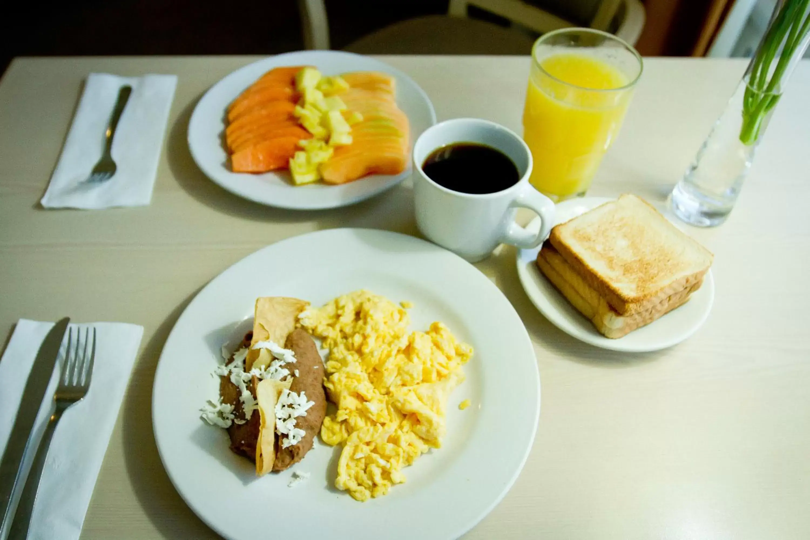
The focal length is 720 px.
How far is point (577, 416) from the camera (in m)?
0.427
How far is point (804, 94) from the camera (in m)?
0.623
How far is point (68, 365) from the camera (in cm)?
43.5
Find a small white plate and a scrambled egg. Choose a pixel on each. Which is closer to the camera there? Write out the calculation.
Small white plate: pixel (280, 180), depth: about 52.9 cm
Scrambled egg: pixel (383, 388), depth: about 41.9 cm
Depths: 41.9 < 52.9
Answer: scrambled egg
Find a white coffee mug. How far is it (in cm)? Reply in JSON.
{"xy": [476, 211], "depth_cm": 44.7}
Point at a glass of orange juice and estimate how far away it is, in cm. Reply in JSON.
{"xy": [575, 106], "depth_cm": 48.7}
